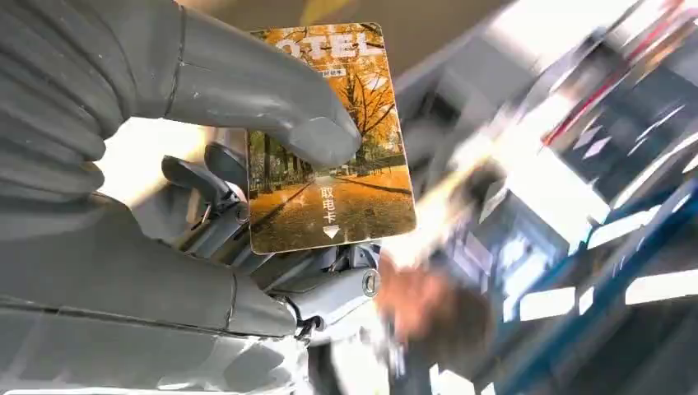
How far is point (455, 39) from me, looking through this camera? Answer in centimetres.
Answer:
31 cm
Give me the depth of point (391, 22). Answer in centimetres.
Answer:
34 cm
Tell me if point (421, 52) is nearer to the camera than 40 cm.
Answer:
Yes
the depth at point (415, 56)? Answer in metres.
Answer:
0.31 m
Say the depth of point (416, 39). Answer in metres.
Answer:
0.32 m
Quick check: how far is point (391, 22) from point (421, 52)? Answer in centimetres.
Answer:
6 cm
